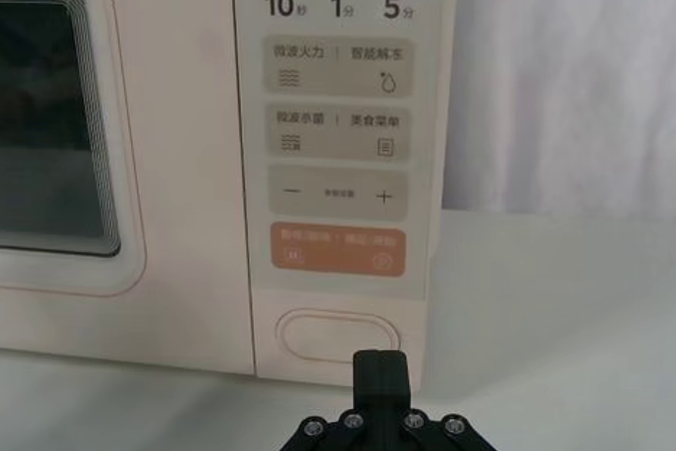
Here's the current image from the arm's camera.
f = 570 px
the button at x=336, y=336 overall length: 5.8 centimetres
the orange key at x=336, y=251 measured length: 5.9 centimetres
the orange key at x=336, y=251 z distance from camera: 25.1 centimetres
